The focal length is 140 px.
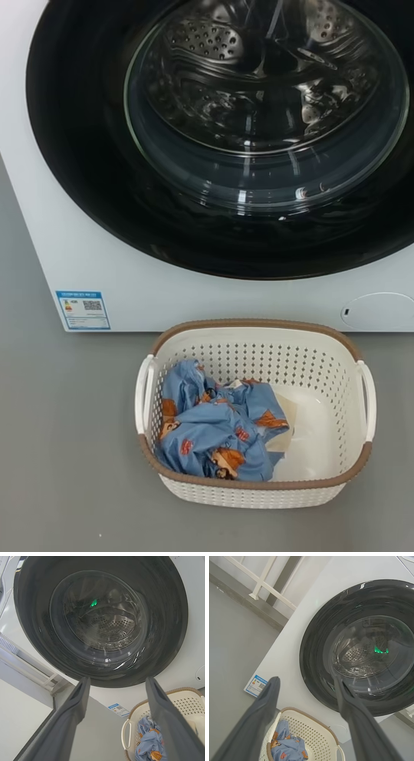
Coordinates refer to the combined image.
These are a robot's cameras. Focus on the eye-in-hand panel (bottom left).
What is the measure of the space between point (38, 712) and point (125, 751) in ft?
4.377

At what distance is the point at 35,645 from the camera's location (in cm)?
46.8

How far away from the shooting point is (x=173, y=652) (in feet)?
1.195

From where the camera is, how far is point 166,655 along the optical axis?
37.5 cm

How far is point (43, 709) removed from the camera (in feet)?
4.990

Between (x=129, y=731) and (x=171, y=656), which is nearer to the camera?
(x=171, y=656)

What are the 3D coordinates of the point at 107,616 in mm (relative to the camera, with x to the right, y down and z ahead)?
(16, -127, 425)

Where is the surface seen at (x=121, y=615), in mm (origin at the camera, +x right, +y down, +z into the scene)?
(58, -128, 412)

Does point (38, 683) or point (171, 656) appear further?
point (38, 683)

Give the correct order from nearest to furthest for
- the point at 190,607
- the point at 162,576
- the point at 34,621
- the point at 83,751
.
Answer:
the point at 162,576 < the point at 190,607 < the point at 34,621 < the point at 83,751

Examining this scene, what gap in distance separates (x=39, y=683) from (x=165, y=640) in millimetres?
1879

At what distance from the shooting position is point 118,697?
60.7 centimetres

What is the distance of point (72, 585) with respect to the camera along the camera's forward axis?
14.15 inches

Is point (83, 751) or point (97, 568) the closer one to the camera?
point (97, 568)

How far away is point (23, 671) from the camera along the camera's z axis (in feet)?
5.855

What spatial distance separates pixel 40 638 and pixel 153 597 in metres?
0.355

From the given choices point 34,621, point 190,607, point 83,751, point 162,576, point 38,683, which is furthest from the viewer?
point 38,683

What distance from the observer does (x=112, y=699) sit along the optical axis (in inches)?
24.56

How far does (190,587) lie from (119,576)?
0.539 feet

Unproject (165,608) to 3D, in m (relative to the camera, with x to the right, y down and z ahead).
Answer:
(0.141, -0.112, 0.301)

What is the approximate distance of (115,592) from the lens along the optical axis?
0.364 metres

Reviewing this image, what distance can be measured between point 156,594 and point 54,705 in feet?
5.471

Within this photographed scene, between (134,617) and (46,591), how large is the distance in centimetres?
24.3
